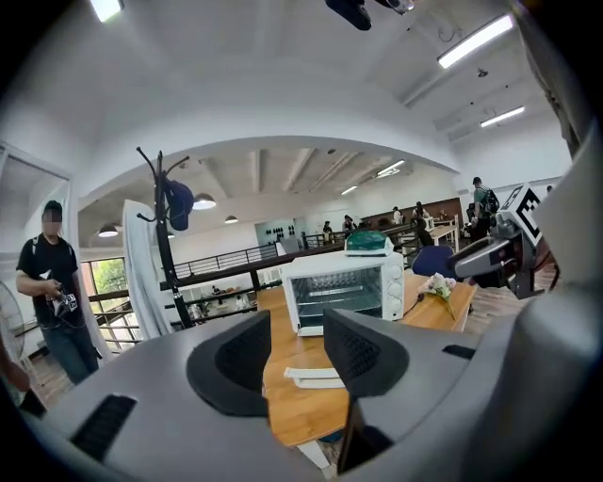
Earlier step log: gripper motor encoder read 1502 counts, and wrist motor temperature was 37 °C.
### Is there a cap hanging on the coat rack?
Yes, a dark blue cap is hanging on the coat rack.

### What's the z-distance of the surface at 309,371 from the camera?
~278mm

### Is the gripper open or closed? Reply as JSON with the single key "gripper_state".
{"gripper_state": "open"}

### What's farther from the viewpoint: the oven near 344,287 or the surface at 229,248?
the surface at 229,248

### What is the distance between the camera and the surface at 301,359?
~370mm

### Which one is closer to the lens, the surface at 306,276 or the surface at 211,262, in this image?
the surface at 306,276

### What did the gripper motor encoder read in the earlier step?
The gripper motor encoder read 1502 counts.

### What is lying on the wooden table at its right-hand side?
It is a flower with pale petals and a green stem.

